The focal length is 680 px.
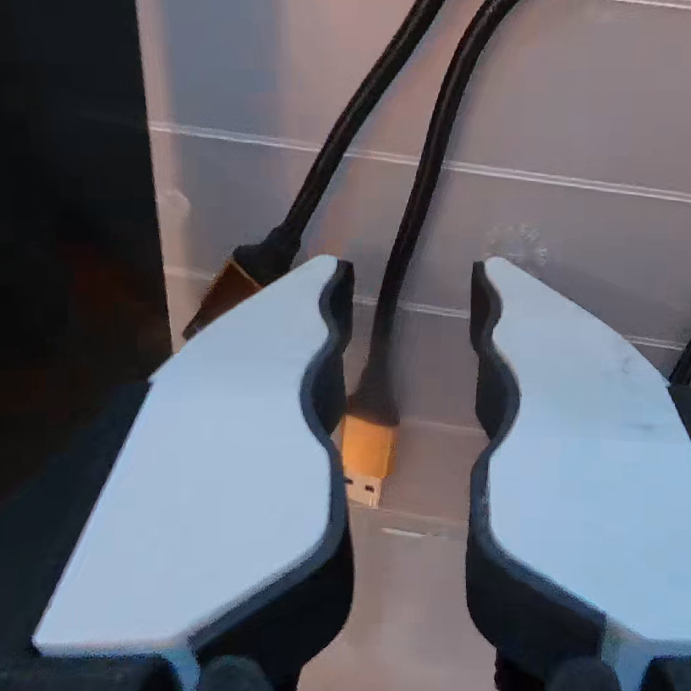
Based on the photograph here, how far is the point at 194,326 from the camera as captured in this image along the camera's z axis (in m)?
0.164

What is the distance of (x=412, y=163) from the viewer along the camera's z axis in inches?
5.38

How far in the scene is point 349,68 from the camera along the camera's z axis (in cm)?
12.9

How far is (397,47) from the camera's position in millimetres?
120

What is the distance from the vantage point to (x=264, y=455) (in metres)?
0.085

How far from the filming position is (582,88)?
121 mm

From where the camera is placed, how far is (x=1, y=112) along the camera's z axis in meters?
0.098

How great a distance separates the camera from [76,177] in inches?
4.68
